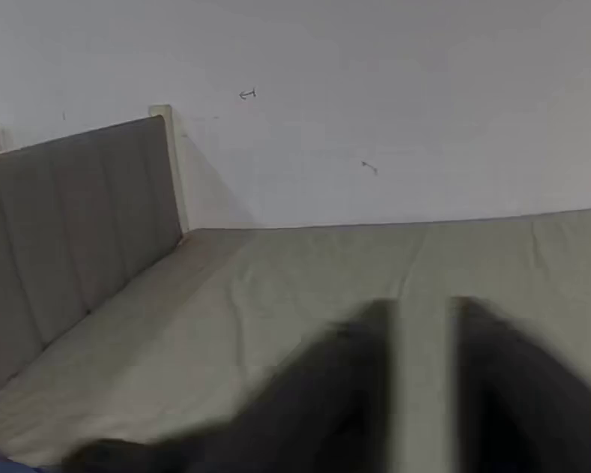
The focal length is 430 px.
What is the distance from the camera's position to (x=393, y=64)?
3.365ft

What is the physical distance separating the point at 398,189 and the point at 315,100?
0.33m

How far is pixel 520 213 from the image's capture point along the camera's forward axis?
109.2 centimetres

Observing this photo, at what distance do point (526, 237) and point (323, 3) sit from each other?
0.81 meters

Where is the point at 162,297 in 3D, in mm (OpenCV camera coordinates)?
(-295, 140, 935)

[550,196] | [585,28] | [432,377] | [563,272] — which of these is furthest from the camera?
[550,196]

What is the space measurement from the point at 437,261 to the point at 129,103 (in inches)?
39.72

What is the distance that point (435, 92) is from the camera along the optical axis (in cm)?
102.6

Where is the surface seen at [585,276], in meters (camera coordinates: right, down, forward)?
(0.554, 0.109, 0.710)

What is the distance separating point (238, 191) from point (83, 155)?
496mm

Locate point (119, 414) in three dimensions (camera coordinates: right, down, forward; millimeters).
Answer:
(-269, 269, 589)

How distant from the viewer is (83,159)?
0.88m

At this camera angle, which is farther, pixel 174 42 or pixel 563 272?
pixel 174 42

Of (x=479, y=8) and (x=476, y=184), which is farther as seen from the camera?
(x=476, y=184)

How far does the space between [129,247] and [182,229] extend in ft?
0.91

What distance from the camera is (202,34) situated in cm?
112.2

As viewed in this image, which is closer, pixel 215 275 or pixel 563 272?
pixel 563 272

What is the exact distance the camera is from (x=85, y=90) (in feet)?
4.21

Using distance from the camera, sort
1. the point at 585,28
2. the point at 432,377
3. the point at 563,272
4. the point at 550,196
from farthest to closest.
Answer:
the point at 550,196 → the point at 585,28 → the point at 563,272 → the point at 432,377

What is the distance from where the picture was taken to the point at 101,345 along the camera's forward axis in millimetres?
768

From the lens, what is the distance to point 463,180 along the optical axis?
1096 millimetres

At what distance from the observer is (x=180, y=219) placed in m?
1.29

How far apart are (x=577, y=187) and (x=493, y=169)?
0.26 meters
